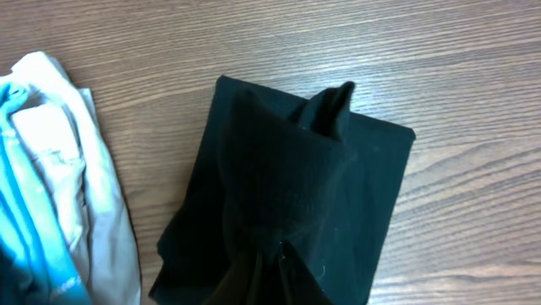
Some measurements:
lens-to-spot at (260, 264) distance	7.4 cm
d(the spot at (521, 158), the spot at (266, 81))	26.2 cm
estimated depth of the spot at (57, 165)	22.3 cm
